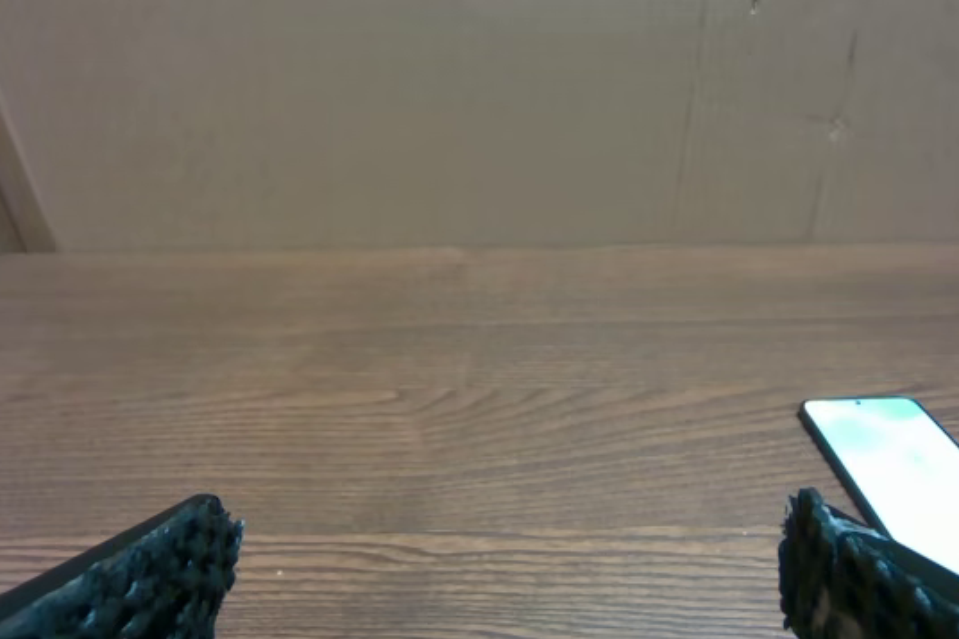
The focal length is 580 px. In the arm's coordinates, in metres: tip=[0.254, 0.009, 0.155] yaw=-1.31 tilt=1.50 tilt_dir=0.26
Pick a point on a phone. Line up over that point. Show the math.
Phone: at (929, 498)
Going straight down, the gripper lands: below the picture
Error right in the picture: about 0.218 m
Error up in the picture: about 0.151 m
Picture right, in the arm's axes = (cos(yaw), sin(yaw)) = (cos(-1.31), sin(-1.31)) = (0.258, -0.966)
Picture up, in the arm's axes = (-sin(yaw), cos(yaw)) = (0.966, 0.258)
Move = error right * picture right + error up * picture up = 0.218 * (0.258, -0.966) + 0.151 * (0.966, 0.258) = (0.202, -0.172) m
Goal = tip + move = (0.254, 0.009) + (0.202, -0.172) = (0.456, -0.163) m
Length of the move = sqrt(0.202^2 + (-0.172)^2) = 0.265 m
Lined up before moving (within 0.02 m)? 0.265 >= 0.02, so no
